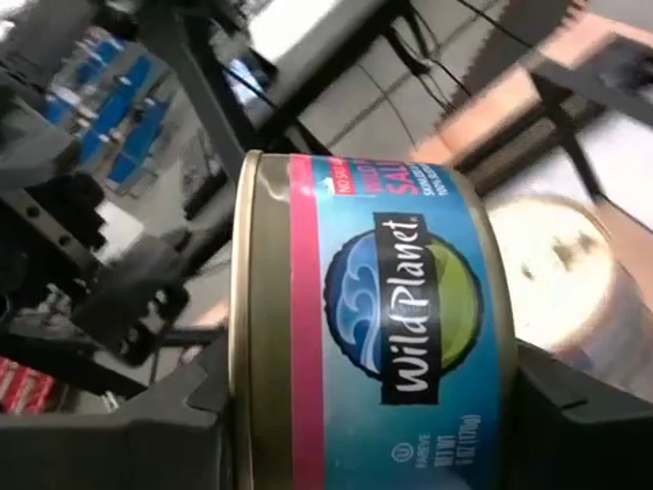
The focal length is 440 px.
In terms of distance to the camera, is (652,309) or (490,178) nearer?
(652,309)

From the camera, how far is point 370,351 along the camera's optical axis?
6.9cm

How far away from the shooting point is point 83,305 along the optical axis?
0.731 ft

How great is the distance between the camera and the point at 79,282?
233 millimetres

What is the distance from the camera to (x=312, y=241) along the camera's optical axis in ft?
0.245

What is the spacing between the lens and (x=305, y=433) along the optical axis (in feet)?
0.224

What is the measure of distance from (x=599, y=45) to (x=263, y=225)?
52.9cm

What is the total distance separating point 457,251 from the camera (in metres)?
0.078

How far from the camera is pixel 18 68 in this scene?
307 mm

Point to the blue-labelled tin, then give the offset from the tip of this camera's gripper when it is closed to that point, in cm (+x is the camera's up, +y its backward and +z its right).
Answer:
[373,313], offset (0.8, 3.9, -0.1)

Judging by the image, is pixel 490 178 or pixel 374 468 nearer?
pixel 374 468

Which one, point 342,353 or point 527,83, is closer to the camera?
point 342,353

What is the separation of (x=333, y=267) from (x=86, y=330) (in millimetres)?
206

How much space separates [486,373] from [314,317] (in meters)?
0.030

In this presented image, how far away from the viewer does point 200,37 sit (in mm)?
455

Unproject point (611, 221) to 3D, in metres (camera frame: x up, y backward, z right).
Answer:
(0.017, -0.317, 0.206)

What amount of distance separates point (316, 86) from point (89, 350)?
535 mm

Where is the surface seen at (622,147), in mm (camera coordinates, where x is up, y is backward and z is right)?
(87, -393, 264)
